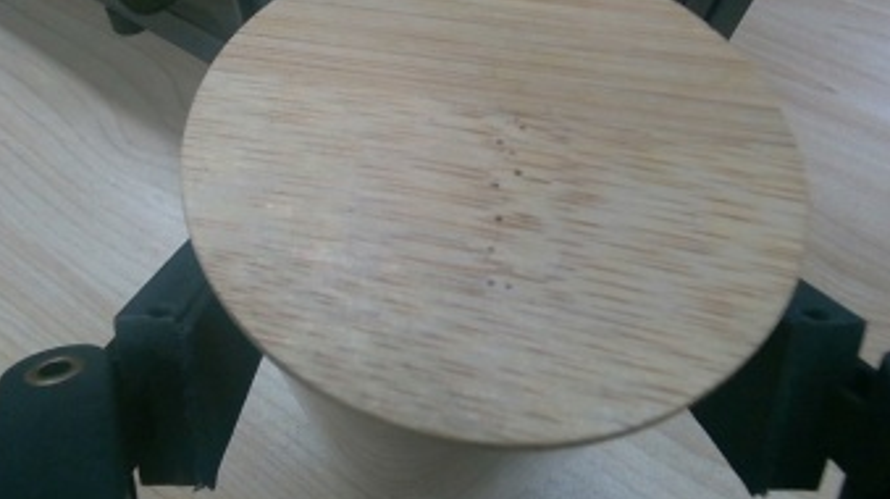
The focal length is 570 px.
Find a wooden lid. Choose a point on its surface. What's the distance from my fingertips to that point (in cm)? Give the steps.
Where the fingertips would meet: at (448, 241), depth ≈ 11.2 cm
Wooden lid: at (489, 190), depth ≈ 6.1 cm
Ahead = object depth − fingertip depth = 6.1 − 11.2 = -5.1 cm
Right of the fingertips ≈ 0.0 cm
Down from the fingertips ≈ -0.8 cm
Straight-line distance = √(ahead² + right² + down²) = √((-5.1)² + 0.0² + (-0.8)²) = 5.2 cm
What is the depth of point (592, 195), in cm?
6.0
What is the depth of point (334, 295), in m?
0.06
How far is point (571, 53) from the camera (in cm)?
7.0
